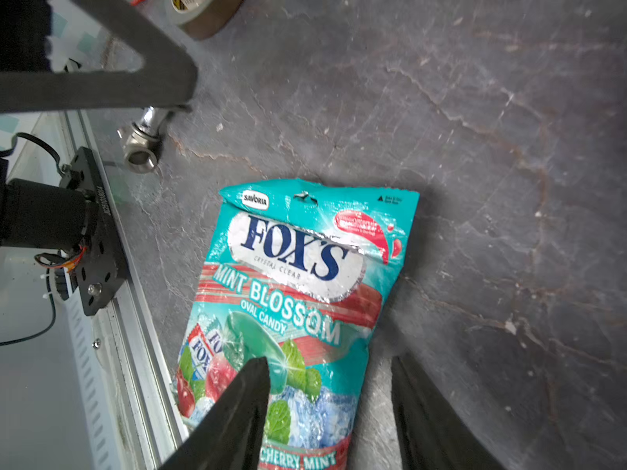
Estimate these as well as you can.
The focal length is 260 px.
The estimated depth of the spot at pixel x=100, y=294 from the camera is 10.9 inches.
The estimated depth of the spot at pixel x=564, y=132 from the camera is 4.3 inches.
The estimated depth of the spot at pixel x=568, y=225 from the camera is 4.1 inches.
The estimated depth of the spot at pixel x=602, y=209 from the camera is 4.0 inches.
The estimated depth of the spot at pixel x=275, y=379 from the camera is 5.3 inches.
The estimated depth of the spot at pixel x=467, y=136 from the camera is 5.1 inches.
